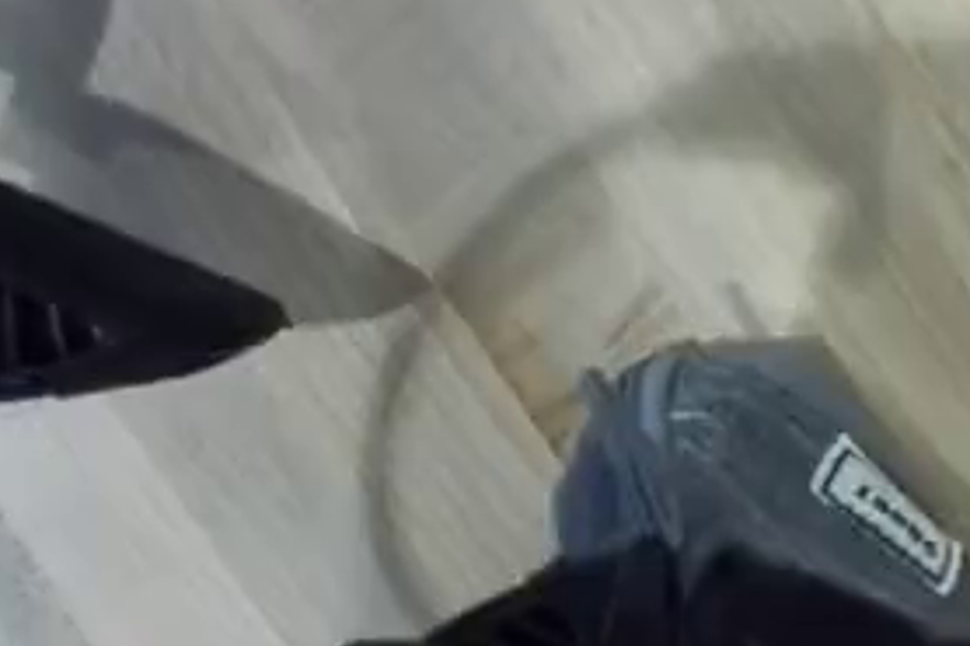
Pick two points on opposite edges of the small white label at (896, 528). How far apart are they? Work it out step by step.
Real size: about 3.4 cm
Opposite edges: (824, 458), (954, 584)
Apparent size = sqrt((954 - 824)^2 + (584 - 458)^2) = 181 px
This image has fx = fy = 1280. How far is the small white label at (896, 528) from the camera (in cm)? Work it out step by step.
Distance = focal length * real size / apparent size = 1280 * 3.4 / 181 = 24.0 cm
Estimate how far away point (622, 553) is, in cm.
19.2
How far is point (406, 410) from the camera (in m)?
0.319
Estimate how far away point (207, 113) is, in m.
0.308
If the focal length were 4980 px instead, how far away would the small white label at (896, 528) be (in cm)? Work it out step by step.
Distance = focal length * real size / apparent size = 4980 * 3.4 / 181 = 93.5 cm
